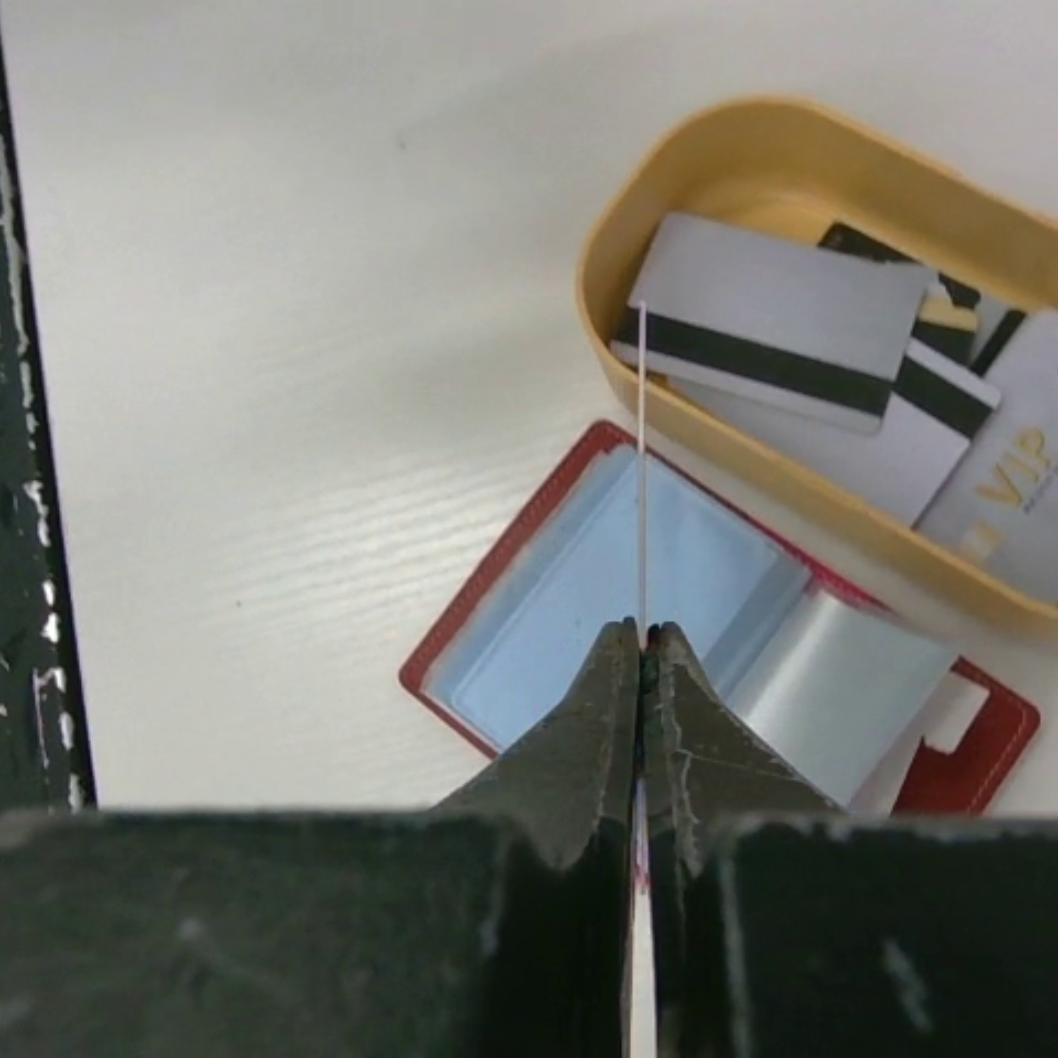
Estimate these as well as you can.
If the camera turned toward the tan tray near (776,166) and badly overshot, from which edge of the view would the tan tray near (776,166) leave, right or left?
Left
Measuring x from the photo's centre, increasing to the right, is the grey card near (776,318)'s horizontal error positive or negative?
Positive
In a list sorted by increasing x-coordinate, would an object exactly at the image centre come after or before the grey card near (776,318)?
Before
